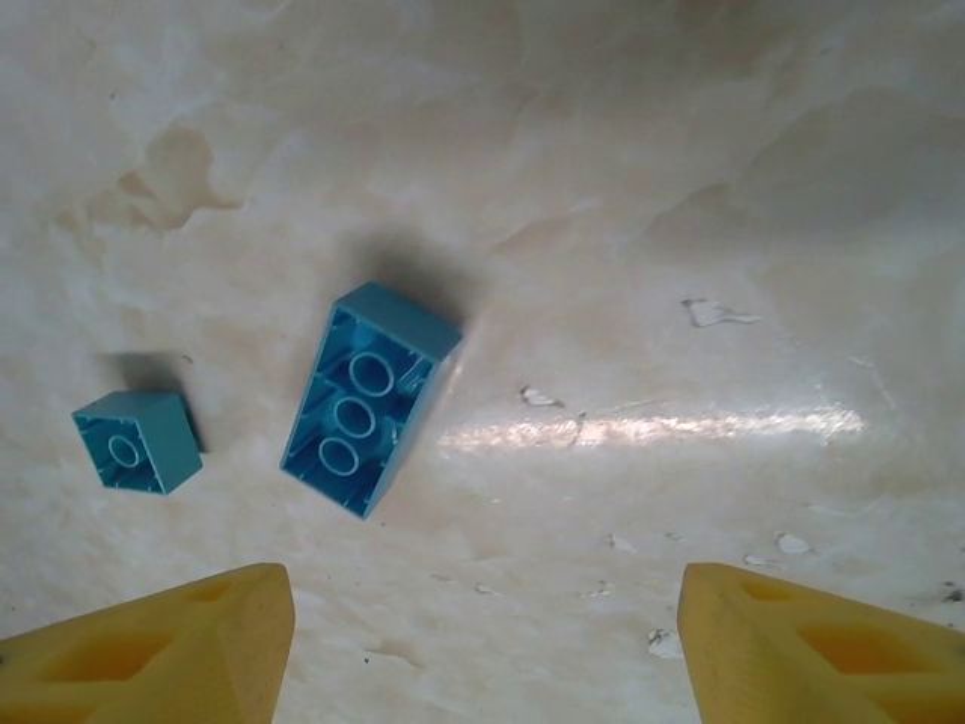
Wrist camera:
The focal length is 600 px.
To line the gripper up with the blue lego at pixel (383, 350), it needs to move 1 in left.
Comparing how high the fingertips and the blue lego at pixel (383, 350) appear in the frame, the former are lower.
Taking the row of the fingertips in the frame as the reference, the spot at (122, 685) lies below it.
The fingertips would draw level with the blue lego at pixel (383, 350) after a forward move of 3 in.
